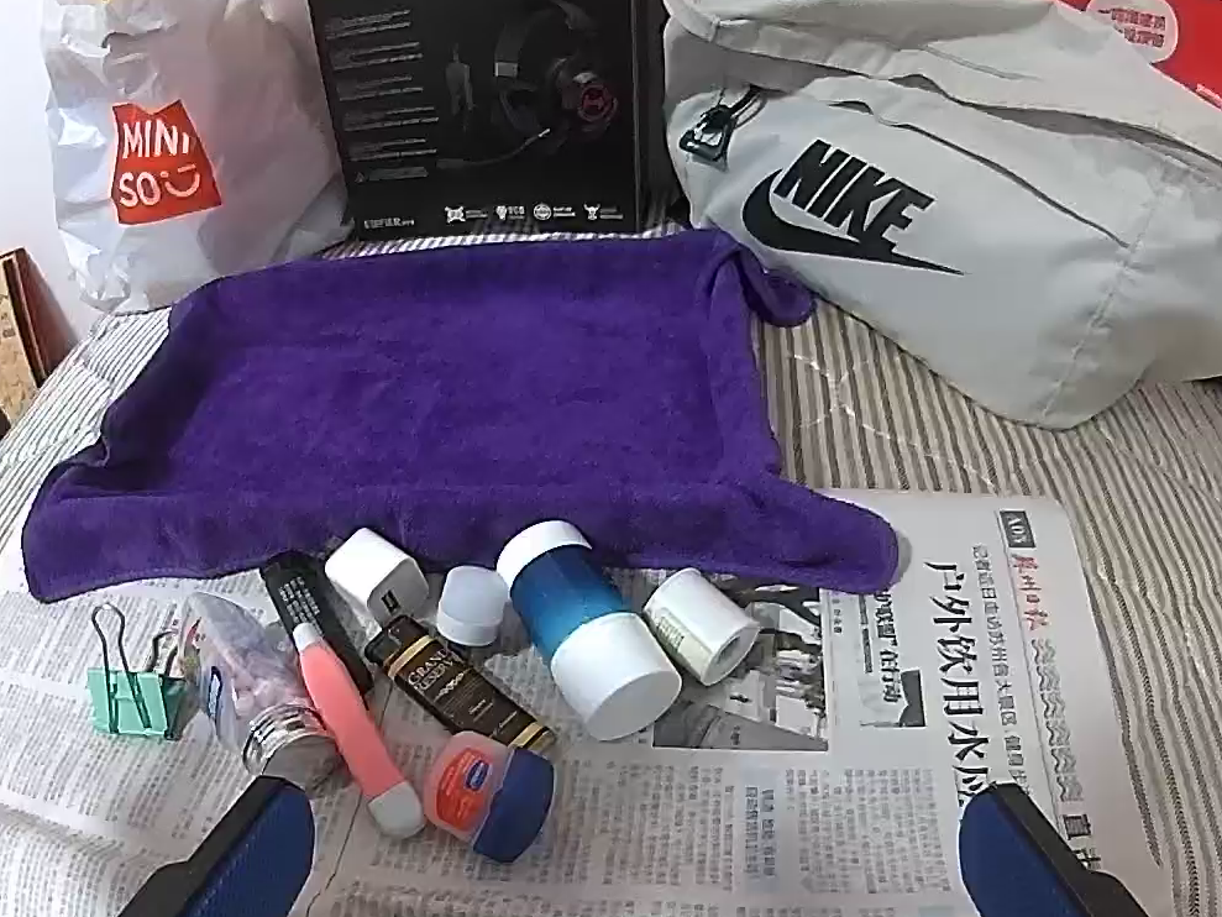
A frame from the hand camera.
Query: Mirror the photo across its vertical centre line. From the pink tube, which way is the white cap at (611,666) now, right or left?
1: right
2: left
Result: 2
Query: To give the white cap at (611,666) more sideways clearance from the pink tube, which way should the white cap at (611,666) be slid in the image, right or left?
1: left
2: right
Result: 2
